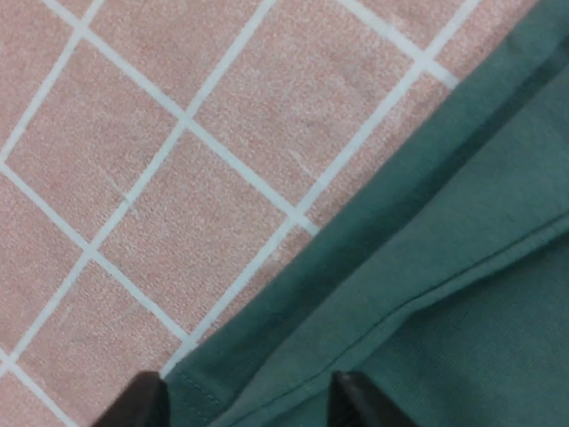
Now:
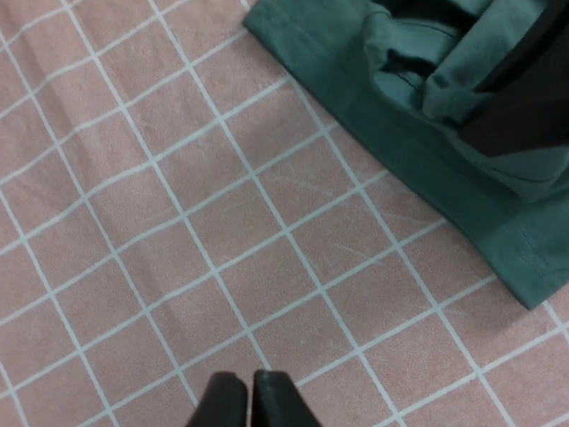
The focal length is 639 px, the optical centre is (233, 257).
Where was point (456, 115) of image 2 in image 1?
moved
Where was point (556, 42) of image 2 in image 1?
out of view
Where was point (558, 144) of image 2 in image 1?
out of view
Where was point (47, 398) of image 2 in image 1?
out of view
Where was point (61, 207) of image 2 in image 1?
out of view
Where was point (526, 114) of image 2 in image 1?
out of view
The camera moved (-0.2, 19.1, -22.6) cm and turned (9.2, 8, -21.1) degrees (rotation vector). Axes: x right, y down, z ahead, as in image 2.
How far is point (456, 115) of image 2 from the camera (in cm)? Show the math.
Match in image 1: it moved, so can't triangulate
Depth by eye ≈ 29.9 cm
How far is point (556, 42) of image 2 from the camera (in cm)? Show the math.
Match in image 1: out of view, so can't triangulate
Depth by eye ≈ 23.0 cm
